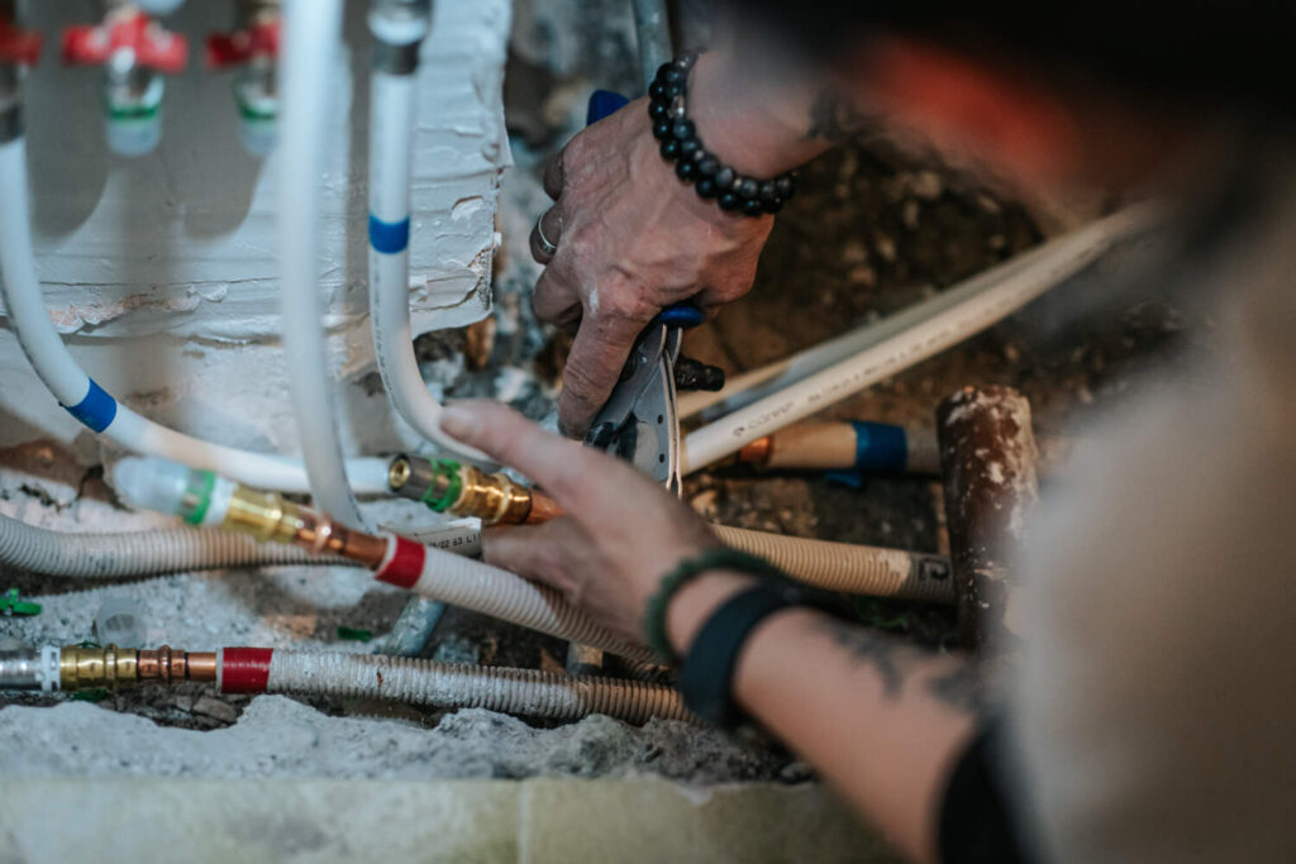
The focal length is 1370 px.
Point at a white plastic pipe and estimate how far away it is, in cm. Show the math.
Location: (914, 340)
Endpoints: (681, 462), (1154, 209)
Apparent size = √((1154 − 681)² + (462 − 209)²) = 536 px
True size ≈ 27.9 cm
Distance from the camera = focal length × true size ÷ apparent size = 1370 × 27.9 ÷ 536 = 71.3 cm
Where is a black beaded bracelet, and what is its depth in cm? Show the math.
Location: (700, 156)
Endpoints: (651, 85), (762, 215)
Apparent size = √((762 − 651)² + (215 − 85)²) = 171 px
True size ≈ 6.9 cm
Distance from the camera = focal length × true size ÷ apparent size = 1370 × 6.9 ÷ 171 = 55.3 cm
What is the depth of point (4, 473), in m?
0.64
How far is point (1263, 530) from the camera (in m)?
0.40
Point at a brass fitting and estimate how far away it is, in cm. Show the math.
Location: (299, 528)
Endpoints: (229, 505), (385, 553)
Apparent size = √((385 − 229)² + (553 − 505)²) = 163 px
True size ≈ 5.9 cm
Distance from the camera = focal length × true size ÷ apparent size = 1370 × 5.9 ÷ 163 = 49.6 cm
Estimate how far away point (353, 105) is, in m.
0.52
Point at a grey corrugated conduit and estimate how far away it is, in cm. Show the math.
Location: (471, 688)
Endpoints: (218, 664), (689, 715)
Apparent size = √((689 − 218)² + (715 − 664)²) = 474 px
True size ≈ 20.3 cm
Distance from the camera = focal length × true size ÷ apparent size = 1370 × 20.3 ÷ 474 = 58.7 cm
